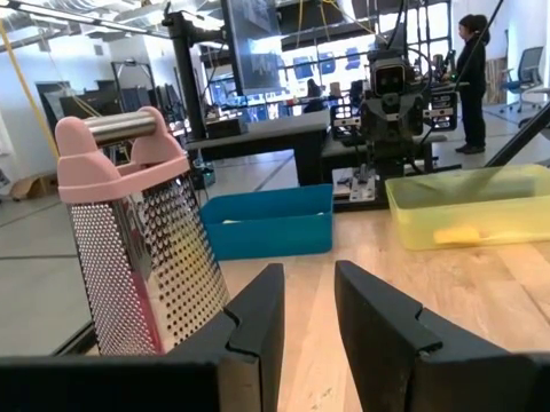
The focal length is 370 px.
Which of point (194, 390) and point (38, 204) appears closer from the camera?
point (194, 390)

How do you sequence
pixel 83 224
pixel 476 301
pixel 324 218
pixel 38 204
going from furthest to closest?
1. pixel 38 204
2. pixel 324 218
3. pixel 476 301
4. pixel 83 224

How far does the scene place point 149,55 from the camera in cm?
491.8

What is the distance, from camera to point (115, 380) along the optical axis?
3.5cm

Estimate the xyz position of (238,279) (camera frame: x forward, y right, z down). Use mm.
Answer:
(561, -55, 112)

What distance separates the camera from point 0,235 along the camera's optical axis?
4.348 meters

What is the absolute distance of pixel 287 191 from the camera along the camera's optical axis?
0.765 metres

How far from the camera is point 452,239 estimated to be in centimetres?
53.7

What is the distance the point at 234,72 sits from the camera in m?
1.030

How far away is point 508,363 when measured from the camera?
0.039 metres

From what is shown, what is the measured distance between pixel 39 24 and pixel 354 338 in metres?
5.584

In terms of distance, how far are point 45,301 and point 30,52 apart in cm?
344.8

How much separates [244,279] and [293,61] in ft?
11.787

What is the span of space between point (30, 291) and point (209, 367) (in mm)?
3370

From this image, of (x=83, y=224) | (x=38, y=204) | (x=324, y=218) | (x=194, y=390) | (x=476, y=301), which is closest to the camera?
(x=194, y=390)

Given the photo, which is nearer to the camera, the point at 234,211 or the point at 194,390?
the point at 194,390

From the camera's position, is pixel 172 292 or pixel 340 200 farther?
pixel 340 200

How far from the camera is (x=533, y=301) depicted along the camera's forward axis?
1.295 ft

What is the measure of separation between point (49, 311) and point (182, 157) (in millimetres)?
2571

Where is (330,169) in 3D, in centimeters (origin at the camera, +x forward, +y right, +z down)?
(113.7, 16.9, -11.0)

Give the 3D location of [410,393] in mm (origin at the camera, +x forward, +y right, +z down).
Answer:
(60, 22, 31)

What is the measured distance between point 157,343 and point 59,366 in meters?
0.336

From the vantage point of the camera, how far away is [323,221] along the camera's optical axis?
58.9 cm
